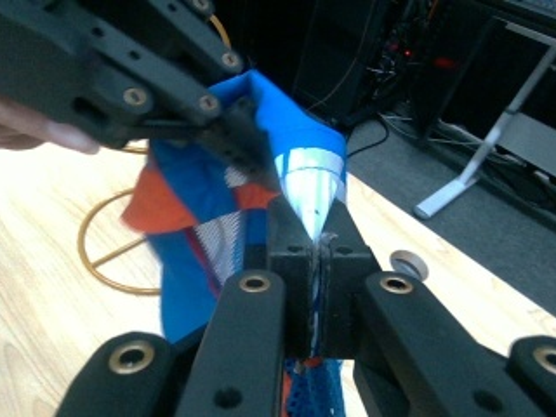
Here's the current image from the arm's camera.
Relative to the point at (313,200), how far back does the surface at (190,42) sit, in cm? Return JSON. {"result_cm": 3.7}
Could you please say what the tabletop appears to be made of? It appears to be made of light-coloured wood or a wood-look laminate.
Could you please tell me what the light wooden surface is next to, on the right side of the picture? A dark grey floor
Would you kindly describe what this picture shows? Black mechanical grippers are holding a colourful piece of fabric above a light wooden table, with part of a hand at the left and a dark floor with cables behind.
The surface at (146,99) to the surface at (301,80), how far, in cm? Return JSON. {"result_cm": 167.5}
Length of the straight line joining the point at (313,200) and the surface at (539,237), in cm? Return JSON. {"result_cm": 183.6}
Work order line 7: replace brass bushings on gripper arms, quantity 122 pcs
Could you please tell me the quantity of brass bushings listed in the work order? The work order lists 122 pcs of brass bushings.
